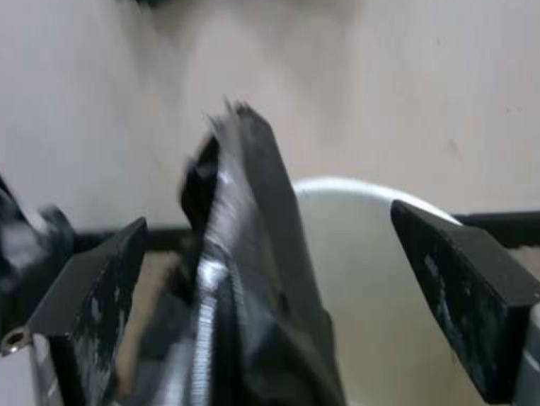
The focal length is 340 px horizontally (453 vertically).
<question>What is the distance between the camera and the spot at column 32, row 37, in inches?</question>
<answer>19.4 inches</answer>
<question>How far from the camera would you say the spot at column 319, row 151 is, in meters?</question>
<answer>0.554 meters</answer>
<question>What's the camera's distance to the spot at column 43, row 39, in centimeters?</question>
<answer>49.3 centimeters</answer>
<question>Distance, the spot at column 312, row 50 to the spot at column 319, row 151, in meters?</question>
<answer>0.127 meters</answer>
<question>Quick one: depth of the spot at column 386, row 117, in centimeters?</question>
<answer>51.3 centimeters</answer>
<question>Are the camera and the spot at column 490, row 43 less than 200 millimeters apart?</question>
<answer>no</answer>
